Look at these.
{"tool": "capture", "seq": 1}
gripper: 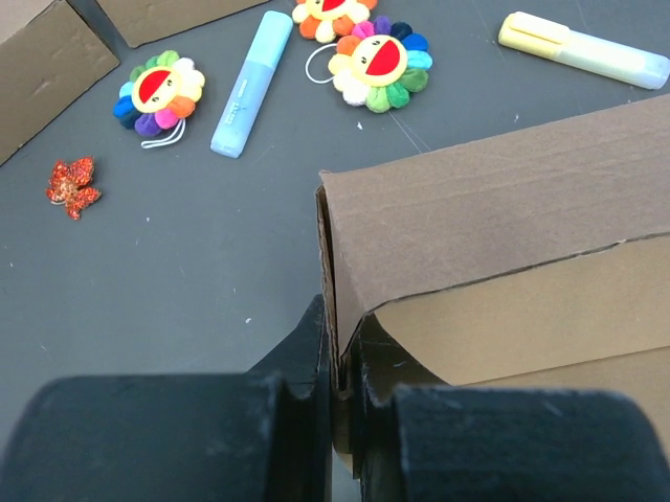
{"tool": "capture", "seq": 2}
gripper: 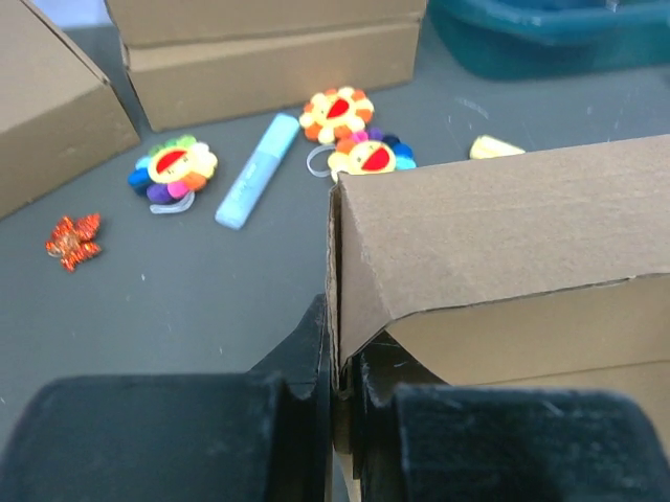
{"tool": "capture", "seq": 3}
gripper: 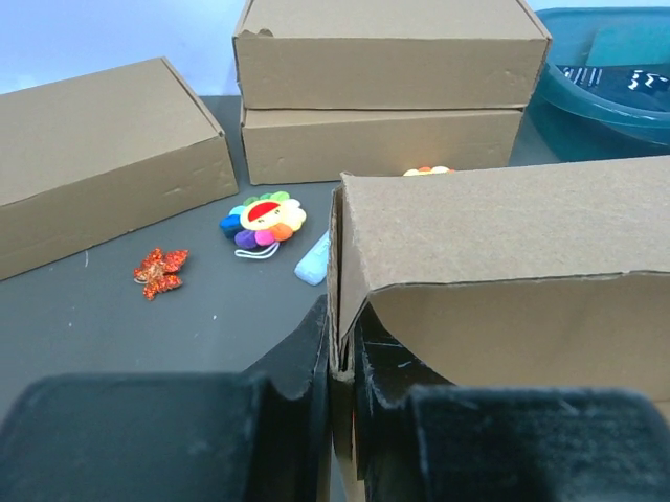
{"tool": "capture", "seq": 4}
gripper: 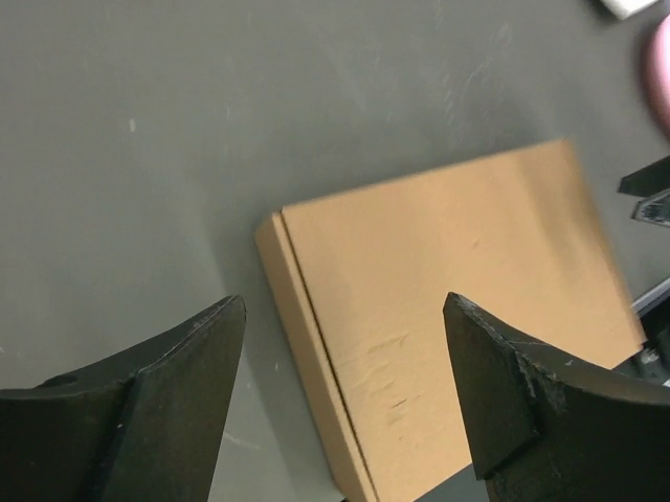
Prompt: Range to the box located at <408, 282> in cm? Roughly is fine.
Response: 25 cm

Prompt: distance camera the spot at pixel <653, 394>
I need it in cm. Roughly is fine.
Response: 6 cm

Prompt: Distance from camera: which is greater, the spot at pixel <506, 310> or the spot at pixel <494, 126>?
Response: The spot at pixel <494, 126>

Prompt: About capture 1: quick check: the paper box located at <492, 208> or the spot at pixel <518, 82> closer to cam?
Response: The paper box located at <492, 208>

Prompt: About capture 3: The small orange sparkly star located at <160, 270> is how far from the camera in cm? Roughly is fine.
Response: 32 cm

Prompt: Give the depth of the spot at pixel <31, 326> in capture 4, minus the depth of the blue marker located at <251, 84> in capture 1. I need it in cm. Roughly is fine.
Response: -7 cm

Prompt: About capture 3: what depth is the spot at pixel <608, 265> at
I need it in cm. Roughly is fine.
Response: 9 cm

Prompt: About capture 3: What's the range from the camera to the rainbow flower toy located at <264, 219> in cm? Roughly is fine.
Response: 34 cm

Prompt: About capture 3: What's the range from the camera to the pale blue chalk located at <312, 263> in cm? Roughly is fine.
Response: 32 cm

